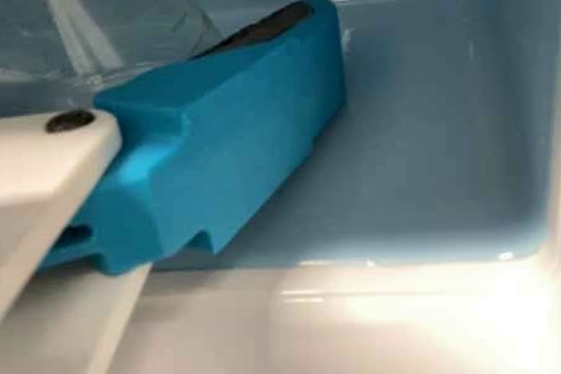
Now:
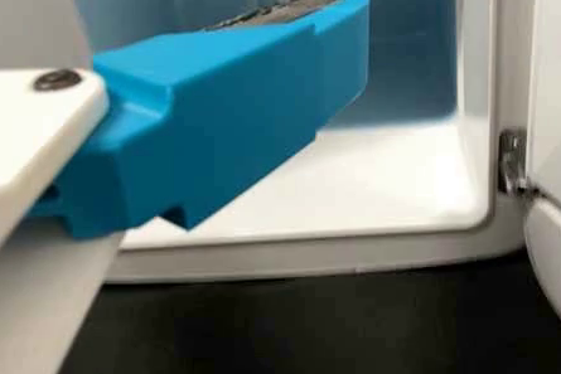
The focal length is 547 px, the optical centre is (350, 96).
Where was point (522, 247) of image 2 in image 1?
out of view
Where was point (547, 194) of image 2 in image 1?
out of view
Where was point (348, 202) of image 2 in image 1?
out of view
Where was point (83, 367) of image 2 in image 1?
out of view
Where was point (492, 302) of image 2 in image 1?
out of view
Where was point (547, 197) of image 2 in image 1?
out of view
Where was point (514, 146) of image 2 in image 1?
out of view
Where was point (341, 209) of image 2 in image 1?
out of view
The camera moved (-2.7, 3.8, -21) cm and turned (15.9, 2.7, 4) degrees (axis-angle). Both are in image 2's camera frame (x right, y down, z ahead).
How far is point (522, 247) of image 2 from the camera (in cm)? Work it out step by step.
Same point in image 1: out of view, so can't triangulate
Depth ≈ 26.5 cm
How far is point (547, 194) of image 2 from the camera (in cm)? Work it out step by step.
Same point in image 1: out of view, so can't triangulate
Depth ≈ 21.4 cm
